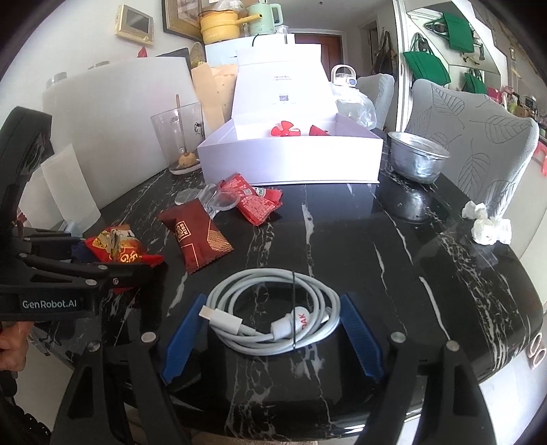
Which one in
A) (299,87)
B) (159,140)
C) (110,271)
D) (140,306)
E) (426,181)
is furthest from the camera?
(299,87)

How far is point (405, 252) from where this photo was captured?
150mm

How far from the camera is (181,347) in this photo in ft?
0.243

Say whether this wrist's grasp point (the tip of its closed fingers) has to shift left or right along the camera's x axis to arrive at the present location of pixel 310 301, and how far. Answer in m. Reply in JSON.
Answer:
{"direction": "right", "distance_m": 0.023}

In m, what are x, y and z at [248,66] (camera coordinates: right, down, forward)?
(-0.065, -0.454, 0.424)

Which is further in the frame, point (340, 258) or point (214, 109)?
point (214, 109)

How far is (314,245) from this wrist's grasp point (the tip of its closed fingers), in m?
0.057

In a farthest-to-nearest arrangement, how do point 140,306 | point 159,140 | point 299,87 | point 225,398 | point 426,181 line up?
point 299,87 > point 159,140 > point 426,181 > point 140,306 > point 225,398

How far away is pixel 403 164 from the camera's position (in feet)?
0.752

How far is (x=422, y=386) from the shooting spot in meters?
0.072

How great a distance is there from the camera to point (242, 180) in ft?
0.739

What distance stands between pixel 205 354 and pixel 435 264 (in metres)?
0.183

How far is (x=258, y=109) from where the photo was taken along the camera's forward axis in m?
0.382

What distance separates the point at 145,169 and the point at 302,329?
1.201 feet

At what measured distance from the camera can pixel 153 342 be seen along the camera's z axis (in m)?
0.064

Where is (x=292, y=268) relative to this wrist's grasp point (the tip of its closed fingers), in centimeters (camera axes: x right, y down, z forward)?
(1.4, -1.3, 2.1)

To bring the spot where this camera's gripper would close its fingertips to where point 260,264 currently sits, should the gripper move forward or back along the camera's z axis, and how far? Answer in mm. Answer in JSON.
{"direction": "forward", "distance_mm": 27}

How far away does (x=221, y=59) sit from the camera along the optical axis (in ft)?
1.908

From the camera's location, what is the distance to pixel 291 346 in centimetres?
9.8

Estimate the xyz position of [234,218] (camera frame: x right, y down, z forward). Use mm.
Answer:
(-38, -18, 204)

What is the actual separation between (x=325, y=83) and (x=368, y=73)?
3.138 meters

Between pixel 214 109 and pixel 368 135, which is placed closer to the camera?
pixel 368 135

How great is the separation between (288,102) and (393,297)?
418mm

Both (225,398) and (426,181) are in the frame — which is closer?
(225,398)

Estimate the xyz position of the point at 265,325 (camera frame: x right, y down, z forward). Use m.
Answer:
(-0.004, 0.053, 0.118)

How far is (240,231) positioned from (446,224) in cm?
21.9

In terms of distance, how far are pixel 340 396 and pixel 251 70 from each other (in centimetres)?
62.0
